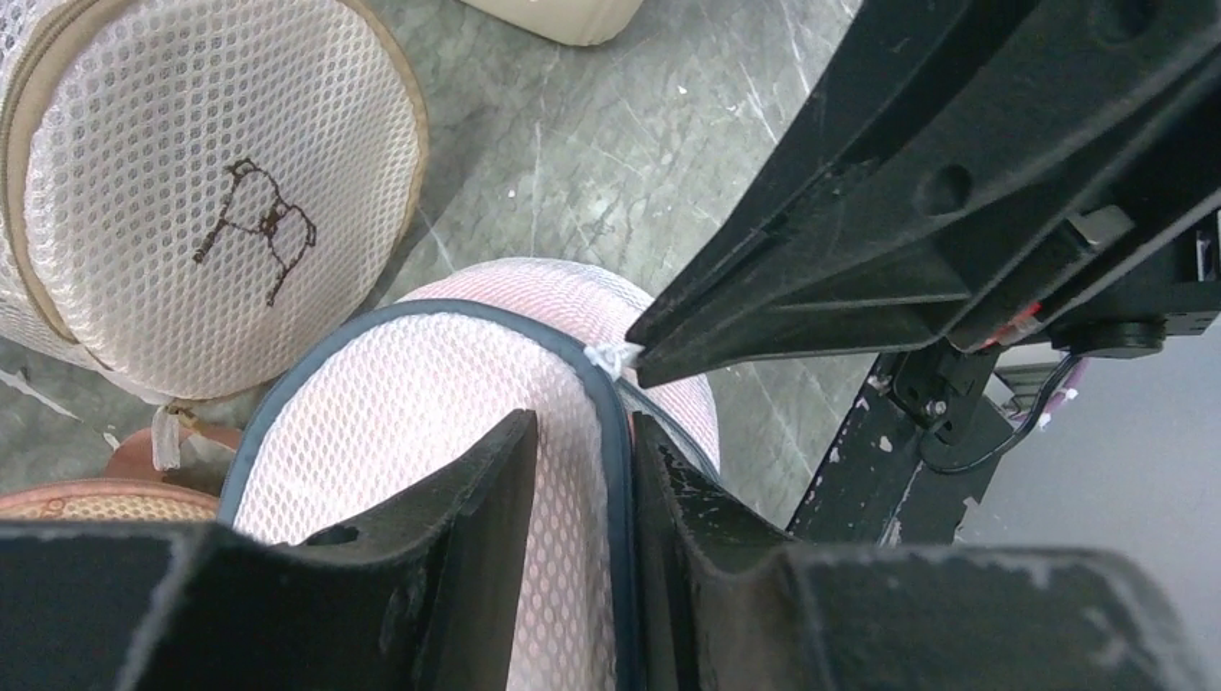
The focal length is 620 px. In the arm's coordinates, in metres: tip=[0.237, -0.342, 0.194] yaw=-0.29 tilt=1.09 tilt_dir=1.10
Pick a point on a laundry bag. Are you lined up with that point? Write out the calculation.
Laundry bag: pixel (494, 344)
Going straight down, the gripper lands at: (583, 422)
Offset right in the picture ≈ -0.021 m
Offset up in the picture ≈ 0.019 m
Picture right, in the arm's axes = (cos(yaw), sin(yaw)) = (cos(-0.29), sin(-0.29)) = (0.958, -0.286)
Picture up, in the arm's axes = (-sin(yaw), cos(yaw)) = (0.286, 0.958)
Move = offset right × picture right + offset up × picture up = -0.021 × (0.958, -0.286) + 0.019 × (0.286, 0.958) = (-0.015, 0.024) m
Target = tip + move = (0.237, -0.342) + (-0.015, 0.024) = (0.222, -0.318) m
Distance to move = √((-0.015)² + 0.024²) = 0.028 m
Lined up (within 0.02 m)? 0.028 ≥ 0.02, so no
